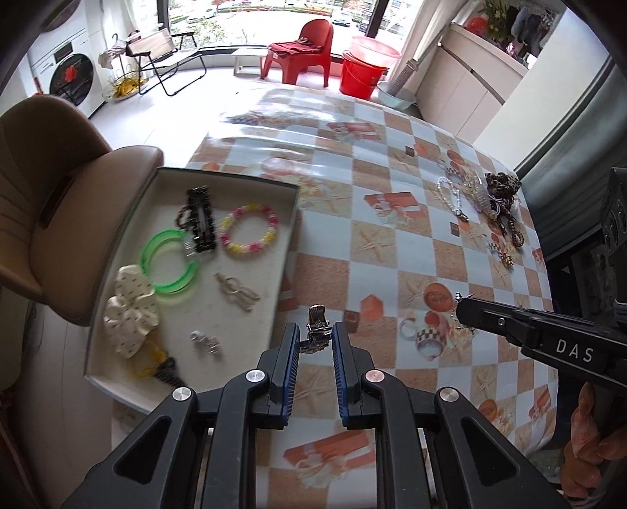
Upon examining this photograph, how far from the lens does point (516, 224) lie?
0.415 m

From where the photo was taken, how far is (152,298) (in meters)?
0.220

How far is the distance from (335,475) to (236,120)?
555 millimetres

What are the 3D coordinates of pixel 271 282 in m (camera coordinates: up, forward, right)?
(-0.017, 0.270, -0.050)

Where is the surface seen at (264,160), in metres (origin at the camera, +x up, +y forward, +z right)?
(0.165, 0.340, -0.079)

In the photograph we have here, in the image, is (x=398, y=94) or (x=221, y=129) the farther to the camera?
(x=398, y=94)

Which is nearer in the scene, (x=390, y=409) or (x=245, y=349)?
(x=390, y=409)

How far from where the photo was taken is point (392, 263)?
12.21 inches

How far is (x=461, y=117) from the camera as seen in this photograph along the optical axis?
951 mm

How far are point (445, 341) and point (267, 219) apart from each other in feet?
0.933

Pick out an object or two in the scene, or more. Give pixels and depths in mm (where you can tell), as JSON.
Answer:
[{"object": "tray", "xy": [288, 251]}, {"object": "table", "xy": [392, 165], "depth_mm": 386}]

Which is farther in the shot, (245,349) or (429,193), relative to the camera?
(429,193)

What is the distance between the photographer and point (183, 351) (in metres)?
0.221

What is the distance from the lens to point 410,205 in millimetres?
357

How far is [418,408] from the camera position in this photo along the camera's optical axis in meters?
0.067

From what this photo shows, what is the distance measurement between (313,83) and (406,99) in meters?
0.719

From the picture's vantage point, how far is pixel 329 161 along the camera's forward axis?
1.183 ft

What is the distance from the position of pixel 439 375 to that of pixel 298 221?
27.4cm
